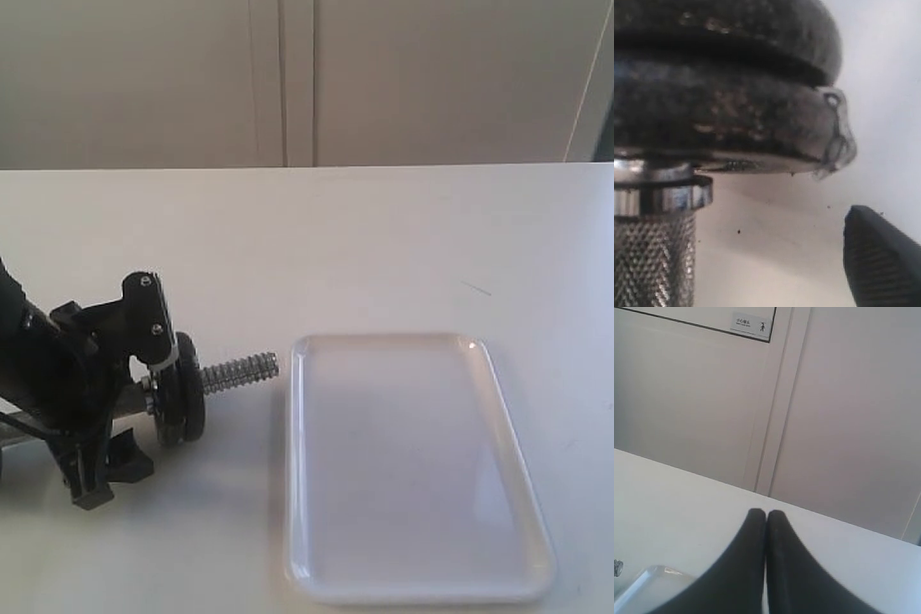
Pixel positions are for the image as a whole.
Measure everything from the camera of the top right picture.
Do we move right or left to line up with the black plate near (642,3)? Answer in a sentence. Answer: For the black plate near (642,3), it's left.
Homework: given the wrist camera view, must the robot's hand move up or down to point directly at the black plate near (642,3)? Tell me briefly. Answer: Should be up.
